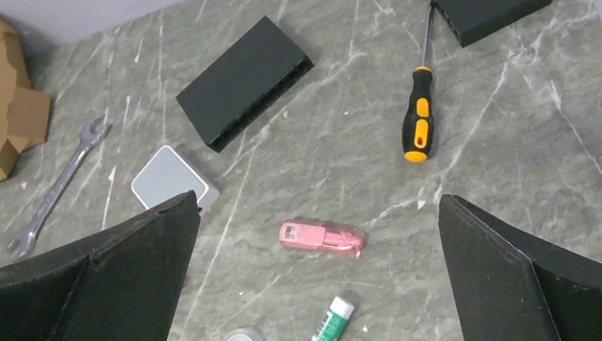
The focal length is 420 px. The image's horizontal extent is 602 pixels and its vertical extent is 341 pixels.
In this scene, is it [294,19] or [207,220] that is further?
[294,19]

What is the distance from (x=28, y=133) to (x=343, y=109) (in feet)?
1.67

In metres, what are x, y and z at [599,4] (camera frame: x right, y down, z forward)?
(0.295, -0.164, 0.377)

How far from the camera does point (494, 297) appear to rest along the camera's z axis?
0.10 m

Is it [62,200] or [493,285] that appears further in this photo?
[62,200]

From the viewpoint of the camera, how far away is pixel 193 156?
1.744ft

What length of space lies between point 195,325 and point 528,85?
1.348 ft

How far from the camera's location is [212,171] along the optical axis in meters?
0.51

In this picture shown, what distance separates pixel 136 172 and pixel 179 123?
0.275 ft

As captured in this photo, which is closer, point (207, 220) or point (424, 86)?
point (424, 86)

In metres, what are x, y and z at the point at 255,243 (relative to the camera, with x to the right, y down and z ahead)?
(-0.046, 0.076, 0.448)

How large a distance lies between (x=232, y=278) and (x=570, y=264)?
15.79 inches

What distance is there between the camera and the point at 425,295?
357 millimetres

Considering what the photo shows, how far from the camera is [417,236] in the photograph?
0.38 m

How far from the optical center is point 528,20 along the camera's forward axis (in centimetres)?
40.2

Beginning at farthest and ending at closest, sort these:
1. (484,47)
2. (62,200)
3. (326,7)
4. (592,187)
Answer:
1. (62,200)
2. (326,7)
3. (484,47)
4. (592,187)

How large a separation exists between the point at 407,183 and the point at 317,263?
117mm

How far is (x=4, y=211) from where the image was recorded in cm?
65.5

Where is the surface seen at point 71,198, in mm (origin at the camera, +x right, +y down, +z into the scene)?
(-315, 38, 601)

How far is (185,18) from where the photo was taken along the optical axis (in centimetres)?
64.5

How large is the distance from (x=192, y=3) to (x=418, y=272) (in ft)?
1.73

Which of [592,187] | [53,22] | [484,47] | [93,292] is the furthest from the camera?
[53,22]

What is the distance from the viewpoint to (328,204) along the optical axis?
0.43 meters
